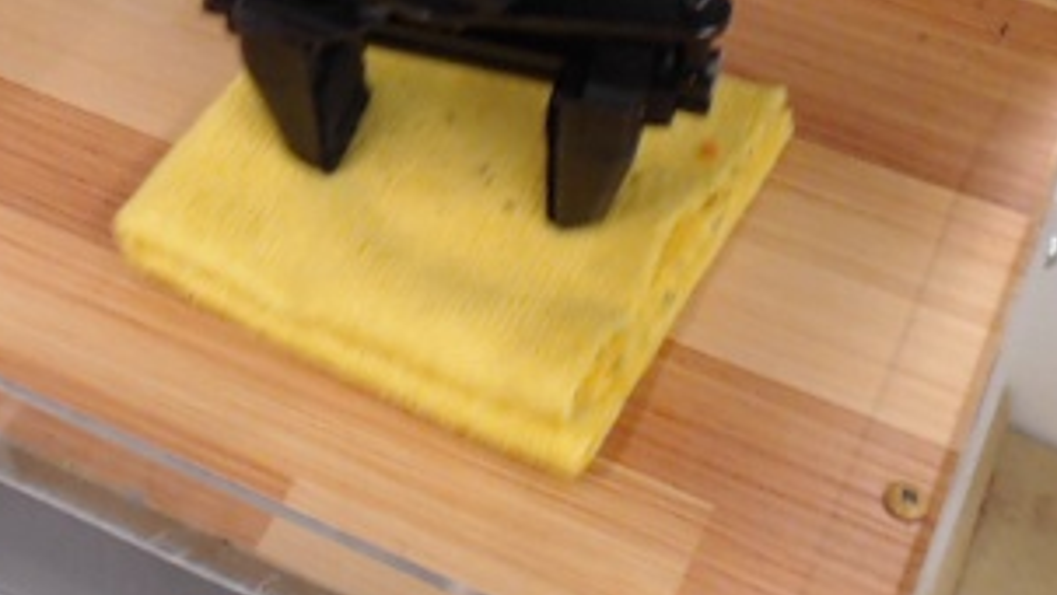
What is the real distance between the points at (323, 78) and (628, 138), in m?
0.063
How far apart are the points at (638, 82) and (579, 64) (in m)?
0.013
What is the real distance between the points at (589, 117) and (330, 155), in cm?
6.7
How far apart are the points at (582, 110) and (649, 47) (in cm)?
1.7
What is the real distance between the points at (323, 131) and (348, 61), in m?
0.017
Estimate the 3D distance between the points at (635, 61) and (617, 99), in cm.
0.8
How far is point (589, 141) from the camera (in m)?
0.401
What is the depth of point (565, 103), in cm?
39.4
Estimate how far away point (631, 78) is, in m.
0.391
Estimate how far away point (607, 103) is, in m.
0.391
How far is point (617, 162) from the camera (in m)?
0.403
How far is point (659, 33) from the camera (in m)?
0.381
